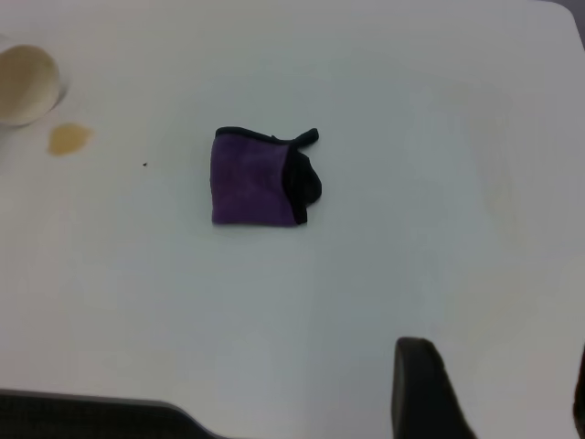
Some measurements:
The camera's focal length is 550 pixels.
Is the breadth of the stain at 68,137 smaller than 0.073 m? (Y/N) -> Y
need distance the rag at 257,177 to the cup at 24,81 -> About 0.29 m
